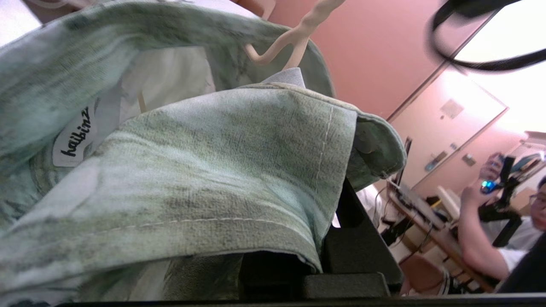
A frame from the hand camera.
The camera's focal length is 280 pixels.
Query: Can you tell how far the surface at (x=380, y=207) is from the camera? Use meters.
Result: 1.43 m.
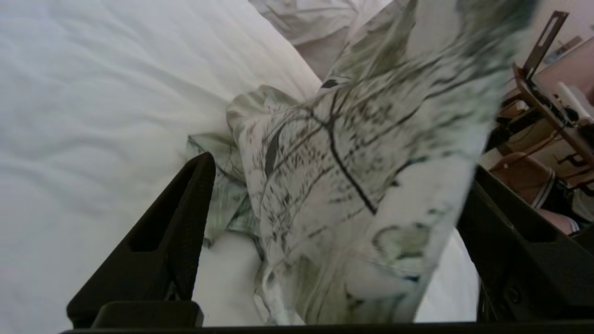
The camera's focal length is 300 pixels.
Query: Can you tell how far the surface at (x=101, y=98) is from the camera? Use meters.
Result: 0.34 m.
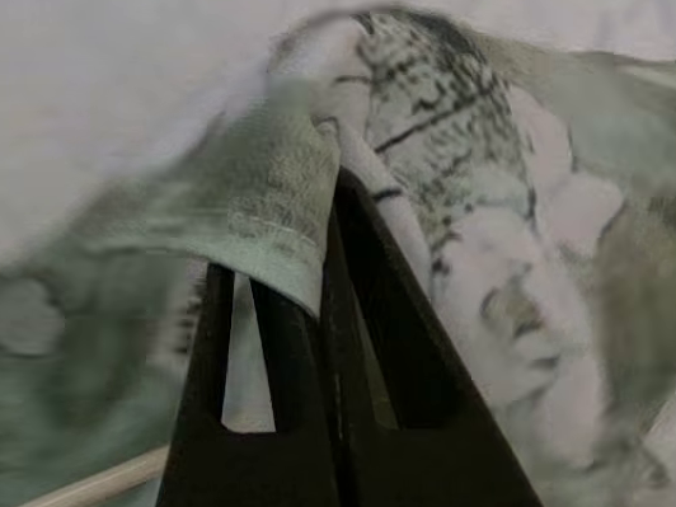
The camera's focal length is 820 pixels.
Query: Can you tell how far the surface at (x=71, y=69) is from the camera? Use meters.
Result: 0.59 m.
